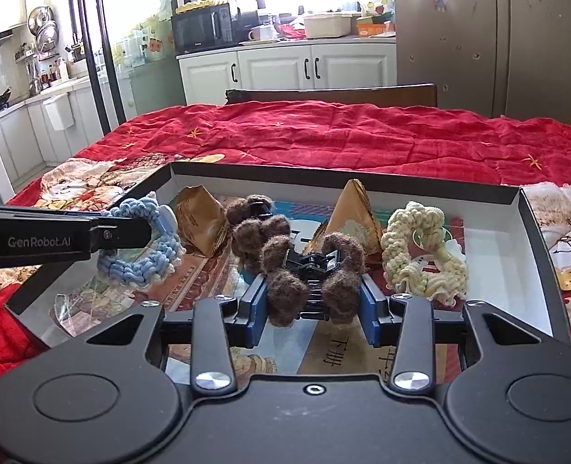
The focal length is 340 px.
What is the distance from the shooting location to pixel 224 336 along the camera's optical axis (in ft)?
0.25

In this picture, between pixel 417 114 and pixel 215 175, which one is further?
pixel 417 114

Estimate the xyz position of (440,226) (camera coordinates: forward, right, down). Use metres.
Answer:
(0.200, 0.098, -0.002)

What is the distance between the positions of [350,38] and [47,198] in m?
1.63

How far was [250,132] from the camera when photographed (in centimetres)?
46.3

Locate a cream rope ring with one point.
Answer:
(425, 254)

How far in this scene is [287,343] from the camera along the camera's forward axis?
179 mm

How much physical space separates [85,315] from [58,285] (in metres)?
0.04

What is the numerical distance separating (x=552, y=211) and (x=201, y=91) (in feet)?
6.82

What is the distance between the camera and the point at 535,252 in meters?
0.17

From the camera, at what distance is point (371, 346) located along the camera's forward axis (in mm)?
169

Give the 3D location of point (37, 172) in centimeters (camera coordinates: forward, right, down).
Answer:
(290.5, -270.3, -56.3)

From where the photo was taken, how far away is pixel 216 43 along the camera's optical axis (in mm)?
1740

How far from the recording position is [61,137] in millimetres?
2562

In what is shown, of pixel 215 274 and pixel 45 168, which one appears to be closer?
pixel 215 274

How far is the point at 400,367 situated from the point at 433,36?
1309mm

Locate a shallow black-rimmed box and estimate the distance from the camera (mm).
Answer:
(535, 234), 172 mm

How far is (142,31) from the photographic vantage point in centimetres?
172.9

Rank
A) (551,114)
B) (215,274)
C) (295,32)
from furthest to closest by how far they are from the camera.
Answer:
(295,32) → (551,114) → (215,274)
